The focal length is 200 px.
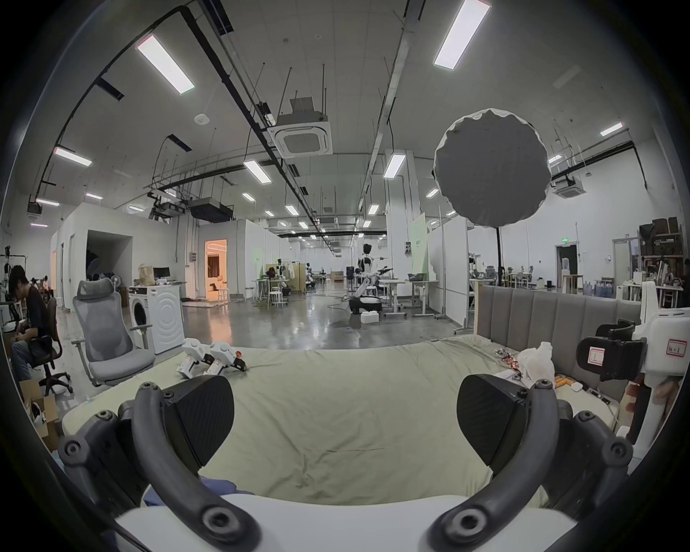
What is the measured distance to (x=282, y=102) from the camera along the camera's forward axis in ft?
12.141

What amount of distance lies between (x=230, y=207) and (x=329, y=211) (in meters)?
3.980

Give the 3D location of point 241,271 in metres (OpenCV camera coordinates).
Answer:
(-3.648, -0.161, 6.571)

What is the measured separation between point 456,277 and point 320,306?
3667 millimetres

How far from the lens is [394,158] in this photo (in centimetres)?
391.4

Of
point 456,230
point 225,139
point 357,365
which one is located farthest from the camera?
point 225,139

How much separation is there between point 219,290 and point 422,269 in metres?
6.392

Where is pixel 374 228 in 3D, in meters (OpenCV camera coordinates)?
(1.104, -1.853, 7.663)

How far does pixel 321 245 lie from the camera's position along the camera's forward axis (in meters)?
7.546

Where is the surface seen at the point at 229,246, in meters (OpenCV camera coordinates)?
(-4.205, -1.091, 6.576)

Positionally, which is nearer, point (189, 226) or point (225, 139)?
point (225, 139)

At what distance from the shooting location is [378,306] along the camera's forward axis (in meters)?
4.199

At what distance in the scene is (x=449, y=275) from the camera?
3351mm

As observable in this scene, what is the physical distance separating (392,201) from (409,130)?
233.9cm

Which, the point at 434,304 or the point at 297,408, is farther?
the point at 434,304

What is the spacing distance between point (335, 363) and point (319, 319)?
126.25 inches

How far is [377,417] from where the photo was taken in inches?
22.06

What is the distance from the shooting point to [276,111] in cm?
398.9

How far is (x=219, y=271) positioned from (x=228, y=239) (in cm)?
125.1

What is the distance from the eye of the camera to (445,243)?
348.2cm

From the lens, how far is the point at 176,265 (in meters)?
5.678

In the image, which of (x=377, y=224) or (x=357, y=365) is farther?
(x=377, y=224)

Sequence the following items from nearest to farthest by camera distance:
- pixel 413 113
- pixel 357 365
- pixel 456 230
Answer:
1. pixel 357 365
2. pixel 456 230
3. pixel 413 113
